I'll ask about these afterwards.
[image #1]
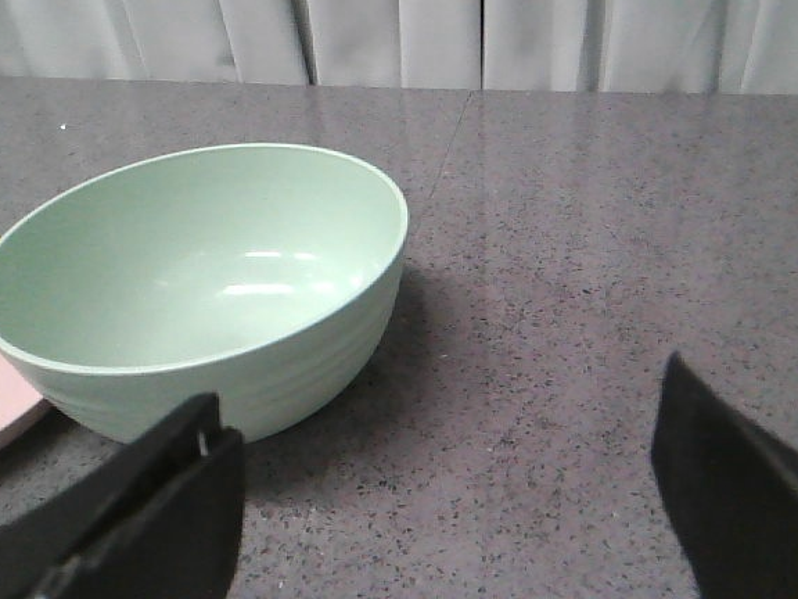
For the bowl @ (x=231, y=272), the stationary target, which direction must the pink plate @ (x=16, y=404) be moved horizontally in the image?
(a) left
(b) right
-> b
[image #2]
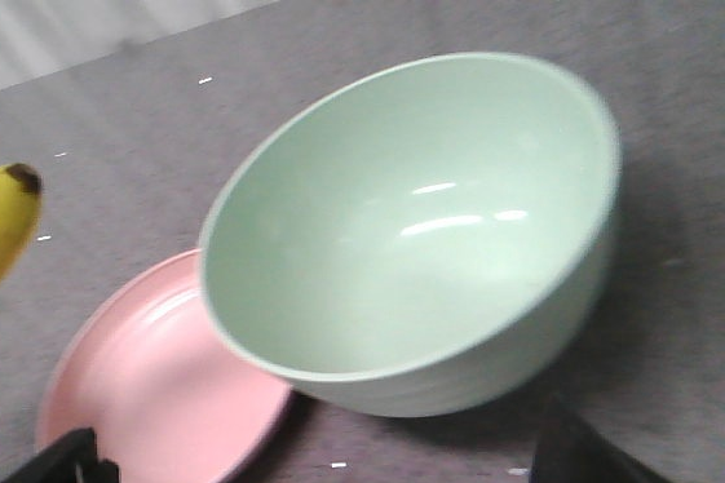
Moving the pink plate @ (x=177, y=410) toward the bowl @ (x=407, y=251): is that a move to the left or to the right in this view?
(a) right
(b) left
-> a
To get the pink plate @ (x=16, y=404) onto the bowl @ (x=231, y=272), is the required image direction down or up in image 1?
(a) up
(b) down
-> a
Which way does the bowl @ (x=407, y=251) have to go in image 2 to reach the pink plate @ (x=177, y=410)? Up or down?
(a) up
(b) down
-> b
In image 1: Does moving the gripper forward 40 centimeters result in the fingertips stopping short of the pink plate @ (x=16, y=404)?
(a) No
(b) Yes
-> a
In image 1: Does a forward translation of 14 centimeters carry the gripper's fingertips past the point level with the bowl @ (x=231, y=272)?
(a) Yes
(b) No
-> b
